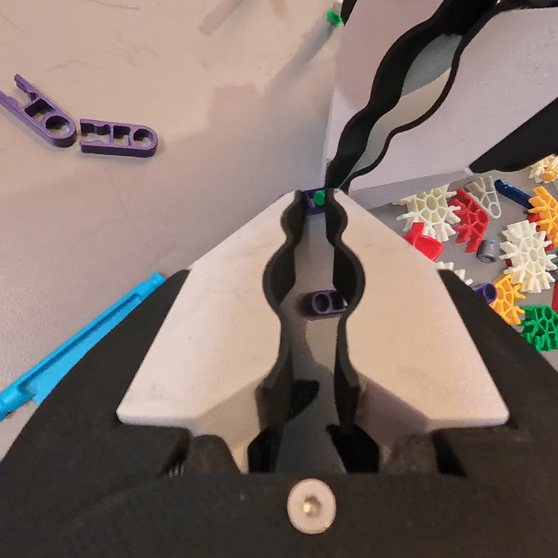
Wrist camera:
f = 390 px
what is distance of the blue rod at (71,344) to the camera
12.3 centimeters.
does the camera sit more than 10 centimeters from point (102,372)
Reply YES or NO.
NO.
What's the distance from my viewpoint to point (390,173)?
12.2 centimeters.
